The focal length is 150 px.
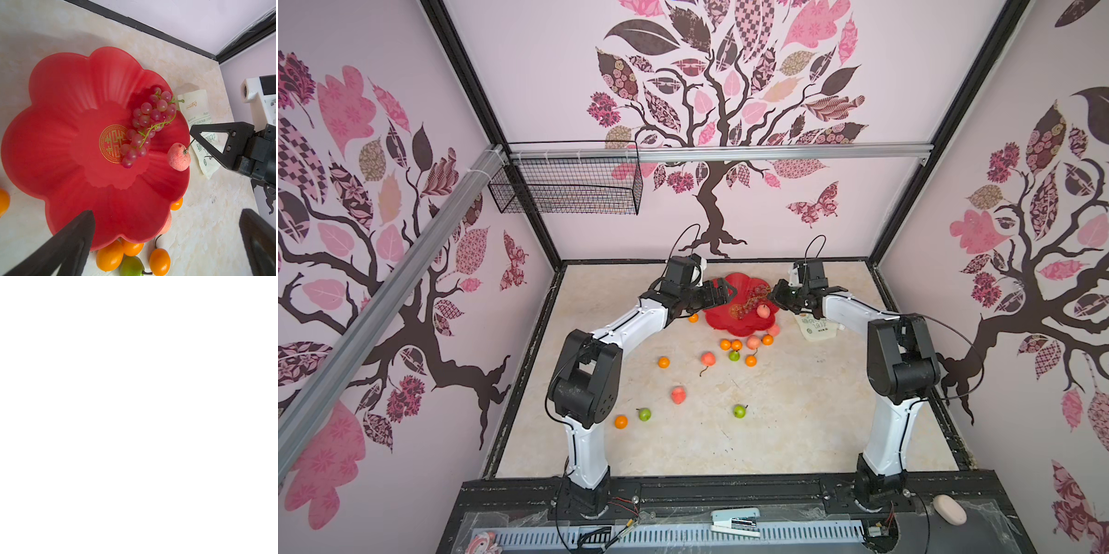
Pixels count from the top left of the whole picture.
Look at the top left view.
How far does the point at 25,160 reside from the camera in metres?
0.171

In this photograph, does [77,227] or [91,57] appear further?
[91,57]

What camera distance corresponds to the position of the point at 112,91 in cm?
26.5

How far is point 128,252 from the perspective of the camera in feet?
0.722

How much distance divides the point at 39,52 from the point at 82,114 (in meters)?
0.092

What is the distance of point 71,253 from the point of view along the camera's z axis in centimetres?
8.7

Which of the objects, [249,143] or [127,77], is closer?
[249,143]

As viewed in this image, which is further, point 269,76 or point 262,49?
point 262,49

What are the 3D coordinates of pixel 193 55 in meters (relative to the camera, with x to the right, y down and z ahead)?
(0.177, -0.245, 0.457)

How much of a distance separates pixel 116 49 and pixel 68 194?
193 mm

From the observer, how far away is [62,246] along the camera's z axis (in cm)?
7.7

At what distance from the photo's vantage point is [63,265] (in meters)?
0.084

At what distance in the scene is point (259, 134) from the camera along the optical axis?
17.8 cm

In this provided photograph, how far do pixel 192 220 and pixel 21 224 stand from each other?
0.284m

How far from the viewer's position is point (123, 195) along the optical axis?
9.57 inches

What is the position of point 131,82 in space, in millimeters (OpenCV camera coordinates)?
(-9, -88, 266)

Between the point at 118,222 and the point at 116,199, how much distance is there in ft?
0.105

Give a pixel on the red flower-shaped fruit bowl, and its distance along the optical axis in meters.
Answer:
(62, 134), 0.224 meters
